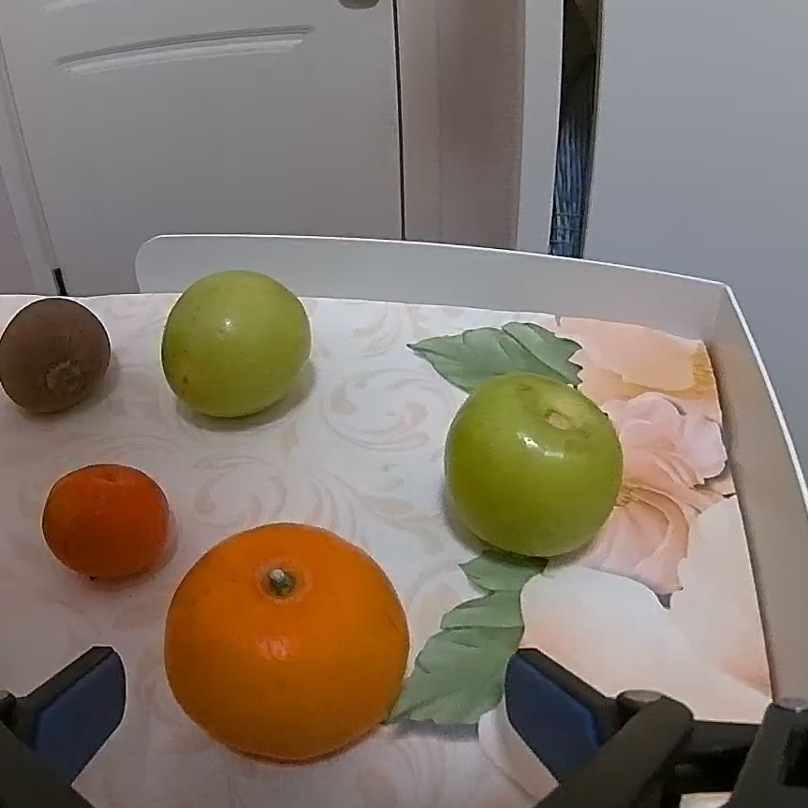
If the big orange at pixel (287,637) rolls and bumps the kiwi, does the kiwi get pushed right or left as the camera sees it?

left

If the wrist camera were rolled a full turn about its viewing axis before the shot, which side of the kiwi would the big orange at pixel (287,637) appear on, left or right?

right

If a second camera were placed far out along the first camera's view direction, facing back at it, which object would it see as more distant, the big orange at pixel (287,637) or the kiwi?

the big orange

